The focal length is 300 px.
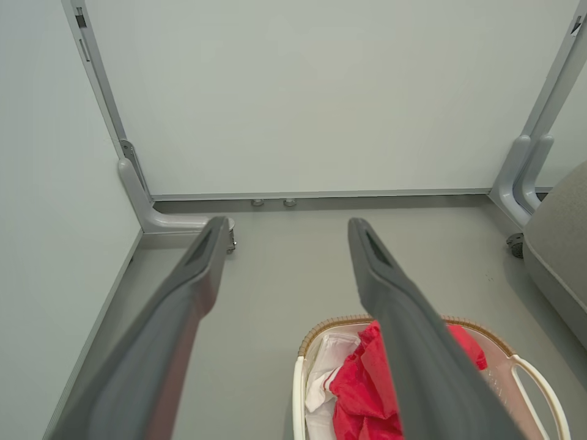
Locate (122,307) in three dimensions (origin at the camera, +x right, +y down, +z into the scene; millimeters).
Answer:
(-357, 184, 611)

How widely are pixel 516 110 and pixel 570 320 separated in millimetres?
464

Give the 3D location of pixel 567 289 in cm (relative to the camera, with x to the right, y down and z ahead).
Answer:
(48.4, 12.3, 53.5)

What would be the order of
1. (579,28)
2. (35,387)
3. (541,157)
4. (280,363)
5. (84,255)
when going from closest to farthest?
(35,387) → (84,255) → (280,363) → (579,28) → (541,157)

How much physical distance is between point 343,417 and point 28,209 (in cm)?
46.8

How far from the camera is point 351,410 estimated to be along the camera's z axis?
1.218ft

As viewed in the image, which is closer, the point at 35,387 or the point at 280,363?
the point at 35,387

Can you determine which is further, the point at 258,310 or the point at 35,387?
the point at 258,310

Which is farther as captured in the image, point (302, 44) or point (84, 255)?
point (302, 44)

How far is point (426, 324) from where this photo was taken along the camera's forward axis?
2.79 inches

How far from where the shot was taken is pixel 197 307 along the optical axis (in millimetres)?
80

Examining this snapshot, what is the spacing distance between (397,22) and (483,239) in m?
0.571

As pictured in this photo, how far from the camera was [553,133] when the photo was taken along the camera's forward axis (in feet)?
2.471

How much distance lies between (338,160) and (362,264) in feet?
2.223

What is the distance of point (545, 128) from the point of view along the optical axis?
737 mm

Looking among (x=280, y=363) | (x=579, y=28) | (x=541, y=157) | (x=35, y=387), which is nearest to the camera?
(x=35, y=387)

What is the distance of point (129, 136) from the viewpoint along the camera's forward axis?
0.657 meters

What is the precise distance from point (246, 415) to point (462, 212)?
76.6 cm

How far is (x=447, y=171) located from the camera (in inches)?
31.15

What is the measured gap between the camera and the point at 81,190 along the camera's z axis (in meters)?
0.450

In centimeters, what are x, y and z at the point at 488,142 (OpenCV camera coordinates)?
(48.1, -19.3, 74.6)

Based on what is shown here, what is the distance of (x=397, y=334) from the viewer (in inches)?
2.91

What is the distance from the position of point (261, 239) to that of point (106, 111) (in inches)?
17.30
